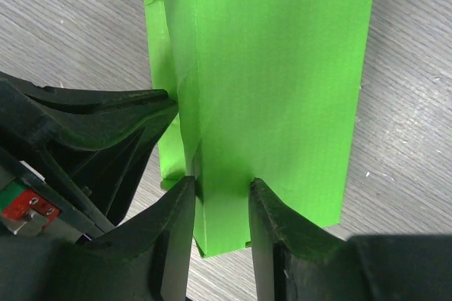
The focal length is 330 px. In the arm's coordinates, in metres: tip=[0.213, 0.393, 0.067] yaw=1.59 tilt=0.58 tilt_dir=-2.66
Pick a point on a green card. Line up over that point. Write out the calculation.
Green card: pixel (267, 20)
Where the gripper would land: (220, 185)
Offset right in the image: about 0.018 m
Offset up in the image: about 0.070 m
Image right, in the arm's axes = (cos(yaw), sin(yaw)) = (cos(1.59), sin(1.59)) = (-0.019, 1.000)
Image up, in the arm's axes = (-sin(yaw), cos(yaw)) = (-1.000, -0.019)
Move = offset right * image right + offset up * image up = 0.018 * (-0.019, 1.000) + 0.070 * (-1.000, -0.019) = (-0.070, 0.017) m
New position = tip + move = (0.213, 0.393) + (-0.070, 0.017) = (0.143, 0.410) m
Distance to move = sqrt((-0.070)^2 + 0.017^2) = 0.072 m
Lined up before moving (within 0.02 m)? 0.072 >= 0.02, so no
